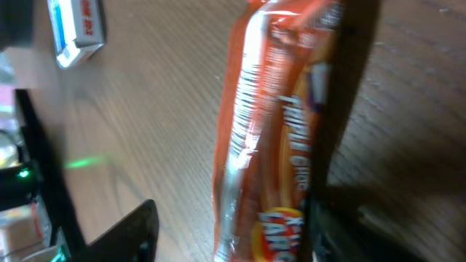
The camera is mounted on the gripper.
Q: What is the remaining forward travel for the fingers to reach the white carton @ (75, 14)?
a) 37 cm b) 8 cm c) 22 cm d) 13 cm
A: d
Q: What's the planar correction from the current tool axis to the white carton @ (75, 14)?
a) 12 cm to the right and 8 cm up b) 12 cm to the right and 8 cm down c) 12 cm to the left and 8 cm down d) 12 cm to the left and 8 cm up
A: d
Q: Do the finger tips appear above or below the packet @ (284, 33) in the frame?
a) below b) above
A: a
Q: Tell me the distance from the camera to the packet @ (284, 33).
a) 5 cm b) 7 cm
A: b
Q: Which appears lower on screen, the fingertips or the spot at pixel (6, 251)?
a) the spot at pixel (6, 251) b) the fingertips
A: a
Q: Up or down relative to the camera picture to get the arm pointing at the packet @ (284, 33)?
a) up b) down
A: a
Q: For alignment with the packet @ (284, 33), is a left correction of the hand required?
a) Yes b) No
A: b
